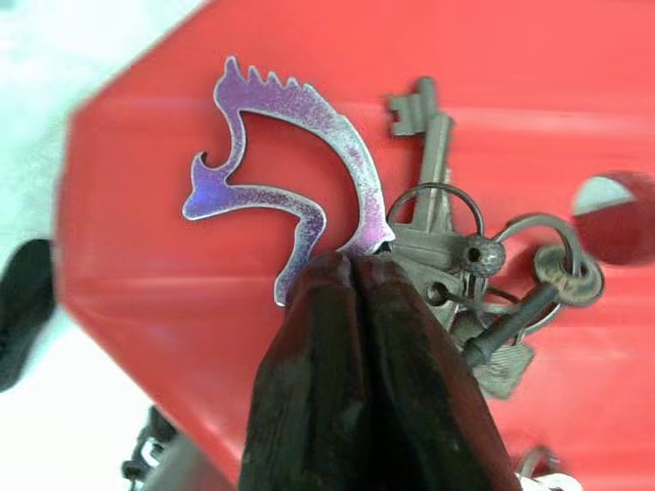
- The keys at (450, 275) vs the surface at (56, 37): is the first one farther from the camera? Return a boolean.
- False
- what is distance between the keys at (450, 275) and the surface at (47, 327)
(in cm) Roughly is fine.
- 57 cm.
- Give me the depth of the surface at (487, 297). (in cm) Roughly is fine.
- 11 cm.
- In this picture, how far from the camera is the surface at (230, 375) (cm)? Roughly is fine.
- 10 cm.
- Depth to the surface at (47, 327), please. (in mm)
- 519 mm.
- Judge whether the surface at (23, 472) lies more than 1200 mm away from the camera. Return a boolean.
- False
